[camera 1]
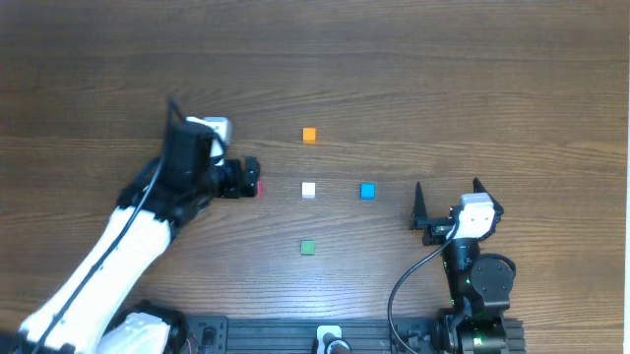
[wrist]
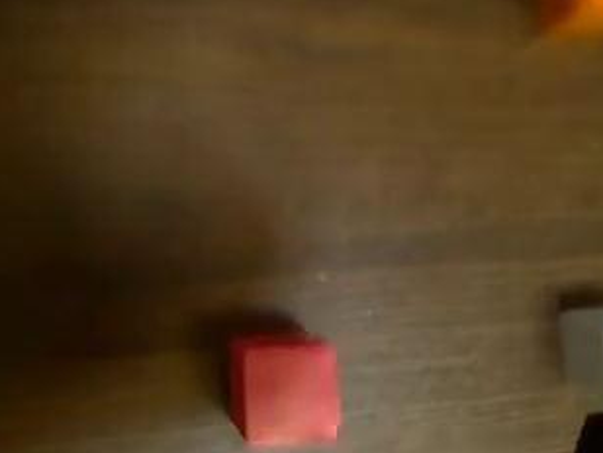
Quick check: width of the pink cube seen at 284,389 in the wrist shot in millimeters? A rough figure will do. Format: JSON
{"answer_mm": 30}
